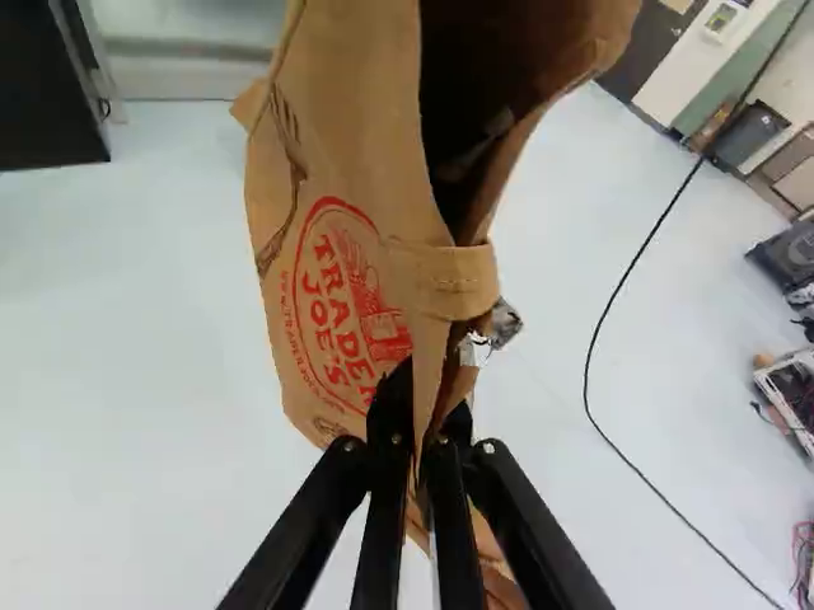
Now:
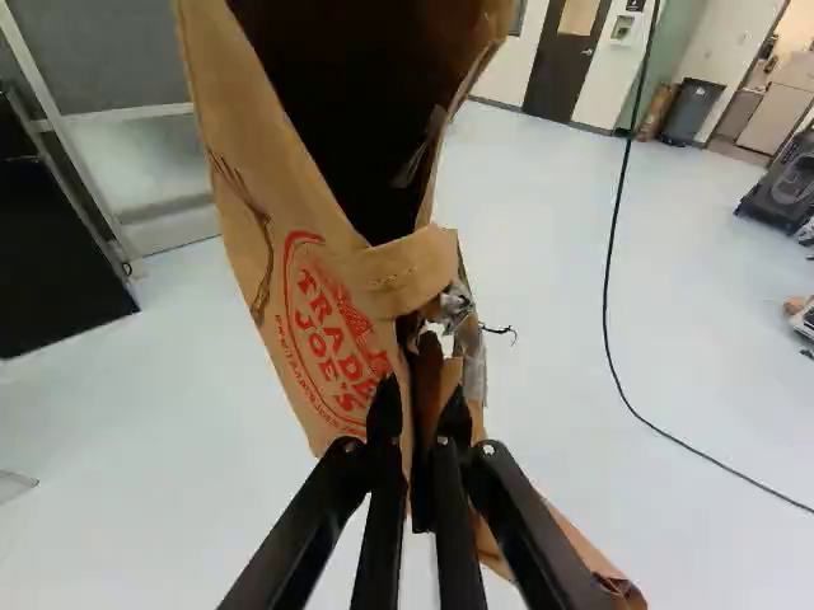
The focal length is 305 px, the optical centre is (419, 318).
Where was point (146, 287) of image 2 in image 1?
[124, 136]
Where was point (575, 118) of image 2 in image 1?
[636, 102]
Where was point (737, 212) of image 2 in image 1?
[746, 256]
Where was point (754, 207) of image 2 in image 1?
[765, 256]
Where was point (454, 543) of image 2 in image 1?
on the gripper
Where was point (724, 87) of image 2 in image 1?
[788, 124]
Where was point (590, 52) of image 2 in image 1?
[678, 33]
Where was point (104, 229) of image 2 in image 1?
[87, 53]
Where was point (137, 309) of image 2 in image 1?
[109, 158]
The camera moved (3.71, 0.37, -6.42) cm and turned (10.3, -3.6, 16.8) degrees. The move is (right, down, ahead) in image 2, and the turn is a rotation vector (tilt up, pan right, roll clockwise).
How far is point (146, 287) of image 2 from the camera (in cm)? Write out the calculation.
In image 1: (124, 136)
Lens distortion: small
With the camera's turn undone = (124, 136) rotated by (-10.3, 3.6, -16.8) degrees = (147, 288)
Parallax in x = 147 - 146 = 1 px, too small to triangulate
Depth ≈ 157.3 cm
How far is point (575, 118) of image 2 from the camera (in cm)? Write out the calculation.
In image 1: (636, 102)
Lens distortion: small
With the camera's turn undone = (636, 102) rotated by (-10.3, 3.6, -16.8) degrees = (578, 120)
Parallax in x = 578 - 575 = 3 px, too small to triangulate
Depth ≈ 561.4 cm
